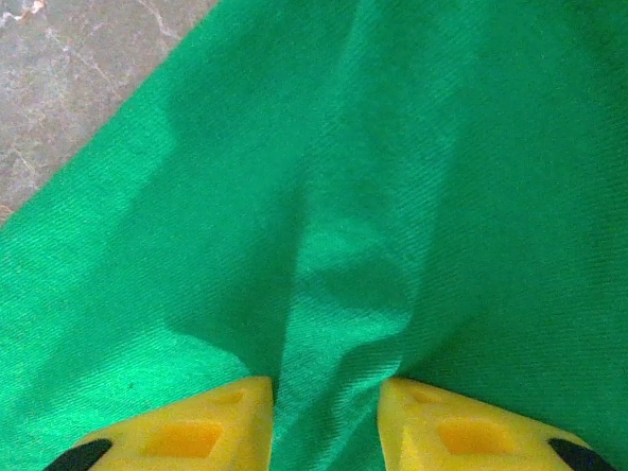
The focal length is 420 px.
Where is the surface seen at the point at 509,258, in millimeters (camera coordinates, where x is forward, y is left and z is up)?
(76, -37, -4)

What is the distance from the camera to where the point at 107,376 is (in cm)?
9.8

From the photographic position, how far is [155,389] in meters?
0.10

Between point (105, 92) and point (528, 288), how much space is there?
0.307 feet

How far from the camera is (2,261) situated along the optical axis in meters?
0.10

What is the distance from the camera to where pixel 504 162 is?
0.240ft

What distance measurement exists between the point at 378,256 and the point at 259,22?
0.05m

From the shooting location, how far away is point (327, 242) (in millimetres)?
81

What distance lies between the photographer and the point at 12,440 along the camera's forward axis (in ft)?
0.36

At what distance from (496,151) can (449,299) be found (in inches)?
1.13

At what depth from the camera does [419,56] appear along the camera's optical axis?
72 mm

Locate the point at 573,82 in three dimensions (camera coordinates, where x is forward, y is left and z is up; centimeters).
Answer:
(6.9, -4.4, 2.6)

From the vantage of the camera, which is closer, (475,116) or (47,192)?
(475,116)

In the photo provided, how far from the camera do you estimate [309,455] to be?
3.66 inches

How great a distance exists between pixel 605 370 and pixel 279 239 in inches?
2.63

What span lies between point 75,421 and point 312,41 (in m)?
0.10

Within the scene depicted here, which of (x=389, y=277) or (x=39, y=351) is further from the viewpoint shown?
(x=39, y=351)

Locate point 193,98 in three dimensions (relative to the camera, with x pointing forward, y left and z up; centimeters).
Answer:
(8.3, 2.4, 2.7)

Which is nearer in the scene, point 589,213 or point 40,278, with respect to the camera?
point 589,213

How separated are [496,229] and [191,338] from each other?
0.222ft

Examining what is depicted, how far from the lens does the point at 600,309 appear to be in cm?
7.4
